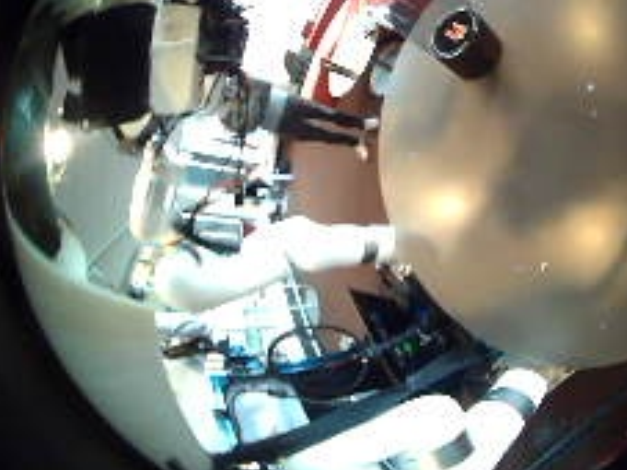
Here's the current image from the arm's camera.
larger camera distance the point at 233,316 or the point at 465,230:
The point at 233,316
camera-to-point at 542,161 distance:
0.162 m
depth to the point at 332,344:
2.891 m
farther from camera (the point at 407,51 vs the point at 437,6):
The point at 407,51
